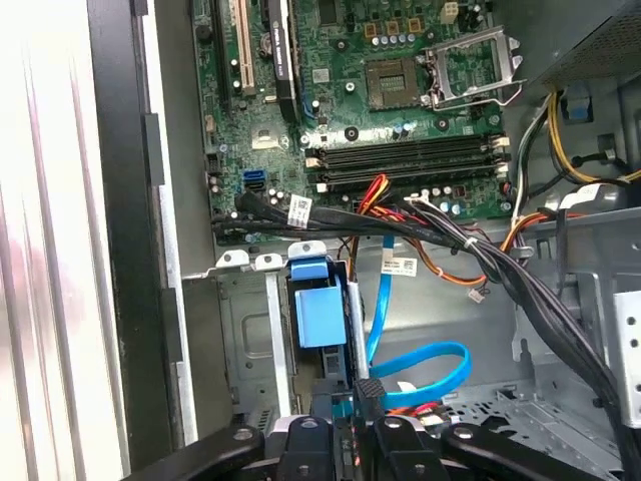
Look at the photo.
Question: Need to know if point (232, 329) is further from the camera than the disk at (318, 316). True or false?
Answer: true

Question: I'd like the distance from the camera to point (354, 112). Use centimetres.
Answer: around 32.6 centimetres

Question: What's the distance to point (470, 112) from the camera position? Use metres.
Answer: around 0.326 metres

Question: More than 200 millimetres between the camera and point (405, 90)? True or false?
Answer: true

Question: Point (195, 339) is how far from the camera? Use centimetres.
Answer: around 25.5 centimetres

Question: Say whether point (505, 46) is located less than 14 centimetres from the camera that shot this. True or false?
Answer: false

